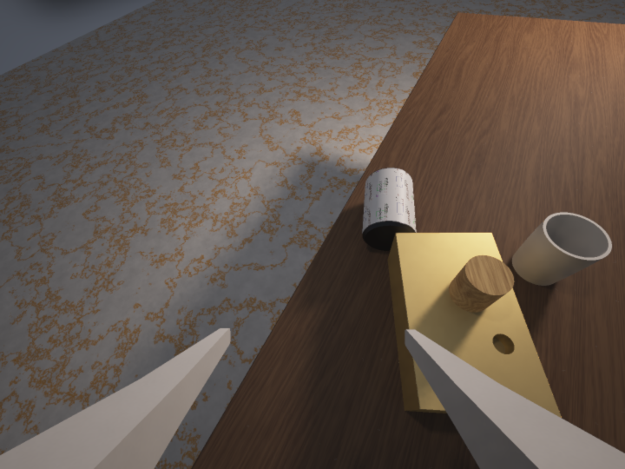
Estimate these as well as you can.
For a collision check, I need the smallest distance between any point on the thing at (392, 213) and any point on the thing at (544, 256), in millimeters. Roughly 137 mm
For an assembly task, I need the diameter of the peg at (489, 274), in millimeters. Roughly 42 mm
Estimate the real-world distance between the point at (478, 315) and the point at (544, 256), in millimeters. Roughly 129 mm
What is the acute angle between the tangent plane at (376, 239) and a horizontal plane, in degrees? Roughly 90°
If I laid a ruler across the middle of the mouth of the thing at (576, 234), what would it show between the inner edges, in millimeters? Roughly 60 mm
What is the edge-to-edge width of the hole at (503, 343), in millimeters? Roughly 19 mm
